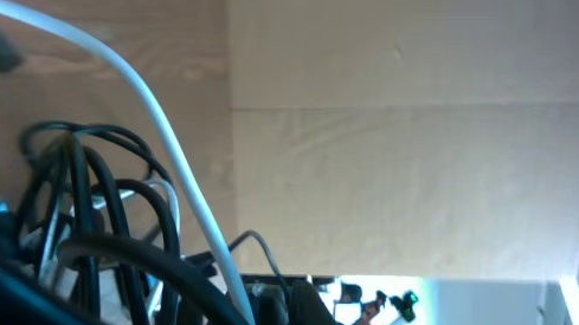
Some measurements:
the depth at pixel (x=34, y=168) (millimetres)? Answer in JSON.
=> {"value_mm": 306}
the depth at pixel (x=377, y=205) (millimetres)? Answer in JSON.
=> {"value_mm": 895}
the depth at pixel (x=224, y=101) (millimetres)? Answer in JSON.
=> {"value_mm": 830}
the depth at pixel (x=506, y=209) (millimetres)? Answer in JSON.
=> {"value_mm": 865}
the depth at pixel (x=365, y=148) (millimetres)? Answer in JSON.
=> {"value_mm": 870}
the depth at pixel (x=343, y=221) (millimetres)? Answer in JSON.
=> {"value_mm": 912}
